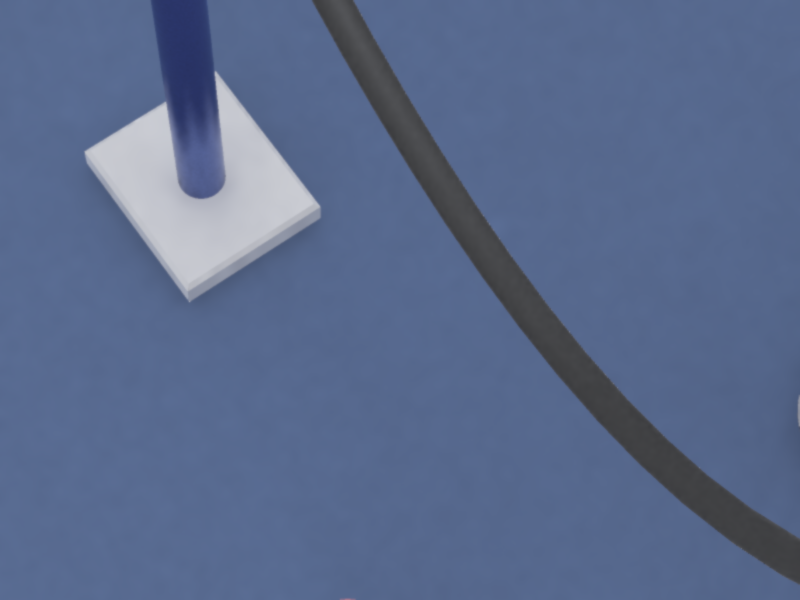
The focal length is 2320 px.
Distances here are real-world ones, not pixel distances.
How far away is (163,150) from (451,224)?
313 mm

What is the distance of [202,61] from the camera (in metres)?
0.855

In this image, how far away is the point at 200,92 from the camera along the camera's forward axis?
2.871ft

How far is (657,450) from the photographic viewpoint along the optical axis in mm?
646

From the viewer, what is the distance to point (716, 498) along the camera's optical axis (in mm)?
627

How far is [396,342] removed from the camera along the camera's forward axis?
95.4 centimetres

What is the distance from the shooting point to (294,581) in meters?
0.914

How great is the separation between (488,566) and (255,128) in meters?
0.209

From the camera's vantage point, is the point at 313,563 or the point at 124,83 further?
the point at 124,83

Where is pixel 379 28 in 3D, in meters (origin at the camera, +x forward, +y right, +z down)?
(1.010, -0.009, -0.118)

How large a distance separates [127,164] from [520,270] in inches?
12.87

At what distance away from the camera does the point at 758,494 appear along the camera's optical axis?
3.060 feet

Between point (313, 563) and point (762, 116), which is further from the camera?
point (762, 116)

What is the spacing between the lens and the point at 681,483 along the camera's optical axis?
25.08 inches

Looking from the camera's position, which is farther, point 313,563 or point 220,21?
point 220,21

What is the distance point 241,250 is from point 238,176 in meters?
0.034

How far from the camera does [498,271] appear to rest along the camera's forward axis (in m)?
0.676

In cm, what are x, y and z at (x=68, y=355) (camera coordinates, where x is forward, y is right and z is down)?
(94.8, -13.5, 2.3)

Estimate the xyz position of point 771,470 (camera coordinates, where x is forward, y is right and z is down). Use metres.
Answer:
(0.937, 0.150, 0.069)

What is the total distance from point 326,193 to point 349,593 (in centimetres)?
17.4
